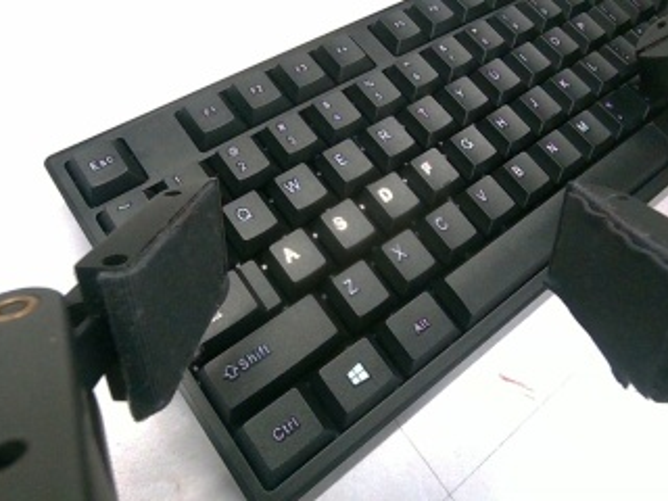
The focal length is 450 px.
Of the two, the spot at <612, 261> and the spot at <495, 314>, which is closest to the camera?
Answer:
The spot at <612, 261>
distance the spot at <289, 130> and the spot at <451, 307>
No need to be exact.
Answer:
About 3 inches
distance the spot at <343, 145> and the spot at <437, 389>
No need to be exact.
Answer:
About 3 inches
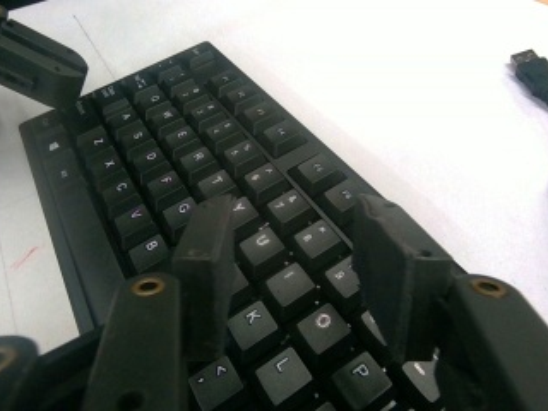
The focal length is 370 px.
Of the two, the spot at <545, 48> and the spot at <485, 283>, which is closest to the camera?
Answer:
The spot at <485, 283>
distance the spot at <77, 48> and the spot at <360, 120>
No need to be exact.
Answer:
About 9 inches
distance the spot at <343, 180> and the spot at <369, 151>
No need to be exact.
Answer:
About 2 inches
